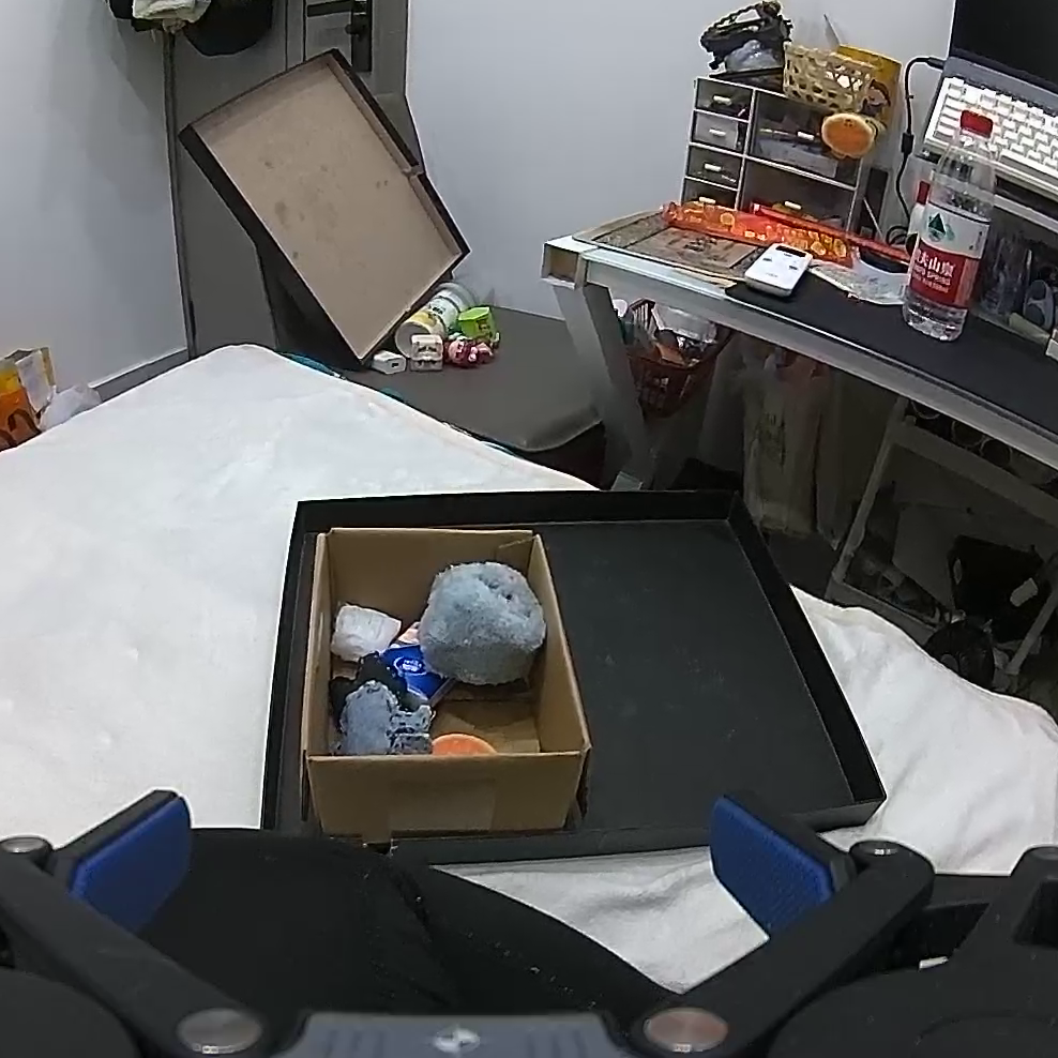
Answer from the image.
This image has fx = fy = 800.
Q: Direction check: does moving the cardboard box at x=525, y=784 to the black tray at x=709, y=688 mean going left or right in the image?
A: Right.
Q: which direction does the black tray at x=709, y=688 need to be dragged to reach the grey plush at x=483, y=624, right or left?
A: Left.
Q: If the robot picked up the grey plush and carried it over to the cardboard box at x=525, y=784, would it move up or down in the image?
A: Down.
Q: Is the grey plush narrow enough for the robot's fingers, which open to 100 mm? (Y/N)
A: Y.
